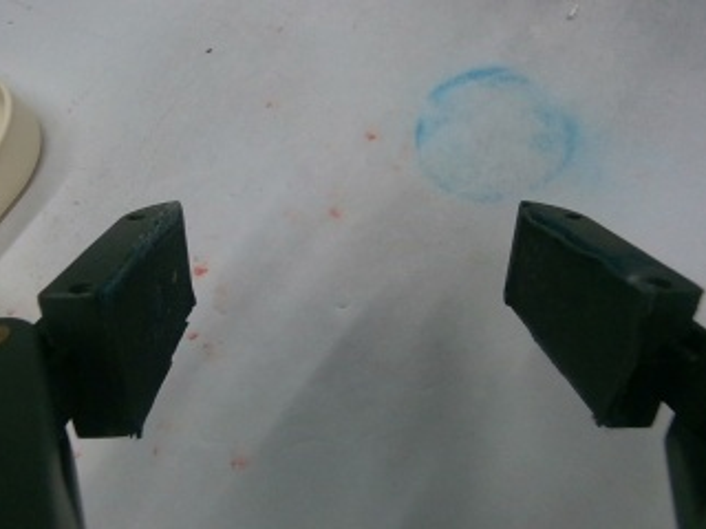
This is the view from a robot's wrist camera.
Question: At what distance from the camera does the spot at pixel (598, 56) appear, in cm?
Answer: 15.0 centimetres

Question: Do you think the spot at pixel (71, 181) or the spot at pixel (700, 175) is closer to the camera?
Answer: the spot at pixel (700, 175)

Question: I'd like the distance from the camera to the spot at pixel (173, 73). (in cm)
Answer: 18.8 centimetres

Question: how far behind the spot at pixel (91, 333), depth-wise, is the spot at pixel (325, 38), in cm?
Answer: 10.6 centimetres

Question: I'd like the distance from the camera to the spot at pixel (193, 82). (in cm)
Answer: 18.3 centimetres

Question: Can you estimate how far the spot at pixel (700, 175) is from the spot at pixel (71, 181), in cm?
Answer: 20.3 centimetres

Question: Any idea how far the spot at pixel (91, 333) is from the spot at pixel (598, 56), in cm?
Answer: 15.8 centimetres

